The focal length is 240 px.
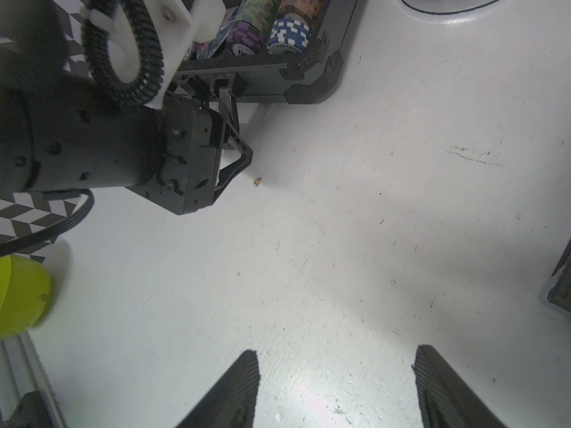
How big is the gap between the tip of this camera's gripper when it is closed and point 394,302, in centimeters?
10.5

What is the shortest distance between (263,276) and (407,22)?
28.1 cm

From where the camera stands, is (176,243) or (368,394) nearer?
(368,394)

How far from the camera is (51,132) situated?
125mm

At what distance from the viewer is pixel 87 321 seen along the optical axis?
0.340m

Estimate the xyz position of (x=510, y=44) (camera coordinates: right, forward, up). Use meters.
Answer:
(0.188, 0.184, 0.132)

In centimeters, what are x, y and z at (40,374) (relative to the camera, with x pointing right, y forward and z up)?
(-32.0, 34.7, -19.7)

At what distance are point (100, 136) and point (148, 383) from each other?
0.777 feet

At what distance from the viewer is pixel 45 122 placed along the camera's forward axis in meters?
0.122

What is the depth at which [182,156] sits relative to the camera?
16.6cm

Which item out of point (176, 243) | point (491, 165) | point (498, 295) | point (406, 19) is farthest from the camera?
point (176, 243)

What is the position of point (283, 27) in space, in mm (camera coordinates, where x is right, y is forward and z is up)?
(0, 225, 159)

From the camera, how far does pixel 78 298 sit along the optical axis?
14.39 inches

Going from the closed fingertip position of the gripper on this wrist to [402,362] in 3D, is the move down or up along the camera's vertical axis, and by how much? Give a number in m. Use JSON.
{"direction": "down", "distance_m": 0.044}

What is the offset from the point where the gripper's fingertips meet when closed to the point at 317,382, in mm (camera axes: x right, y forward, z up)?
(10, 89, -68)

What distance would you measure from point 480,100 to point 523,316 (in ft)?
0.508

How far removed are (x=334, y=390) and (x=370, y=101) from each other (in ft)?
0.782

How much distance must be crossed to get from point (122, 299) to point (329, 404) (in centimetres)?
28.1

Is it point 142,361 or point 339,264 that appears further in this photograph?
point 142,361

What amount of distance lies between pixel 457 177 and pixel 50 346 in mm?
525

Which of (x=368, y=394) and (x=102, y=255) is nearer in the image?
(x=368, y=394)

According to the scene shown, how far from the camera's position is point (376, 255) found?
0.188m

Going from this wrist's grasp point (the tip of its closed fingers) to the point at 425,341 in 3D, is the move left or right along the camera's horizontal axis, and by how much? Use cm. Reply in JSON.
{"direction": "right", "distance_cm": 8.2}

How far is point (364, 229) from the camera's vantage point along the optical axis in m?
0.199

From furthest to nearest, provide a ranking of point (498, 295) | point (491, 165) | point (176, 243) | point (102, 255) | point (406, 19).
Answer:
point (102, 255) → point (176, 243) → point (406, 19) → point (491, 165) → point (498, 295)

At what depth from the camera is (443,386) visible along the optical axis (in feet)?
0.210

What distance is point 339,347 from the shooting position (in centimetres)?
18.0
